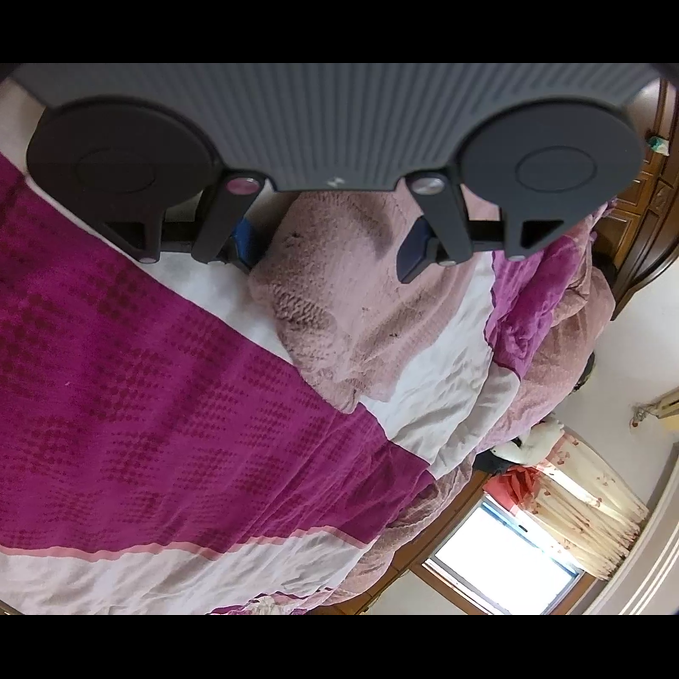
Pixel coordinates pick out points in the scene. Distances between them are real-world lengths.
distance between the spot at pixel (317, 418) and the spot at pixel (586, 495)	284.4 centimeters.
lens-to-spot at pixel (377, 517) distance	48.3 centimeters.
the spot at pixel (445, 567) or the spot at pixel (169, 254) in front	The spot at pixel (169, 254).
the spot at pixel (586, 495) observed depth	180.5 centimeters.
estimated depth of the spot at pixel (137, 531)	16.5 centimeters.
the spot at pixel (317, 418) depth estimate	26.3 centimeters.
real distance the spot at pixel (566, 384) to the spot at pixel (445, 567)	213.0 centimeters.
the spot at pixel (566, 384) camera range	95.2 centimeters.
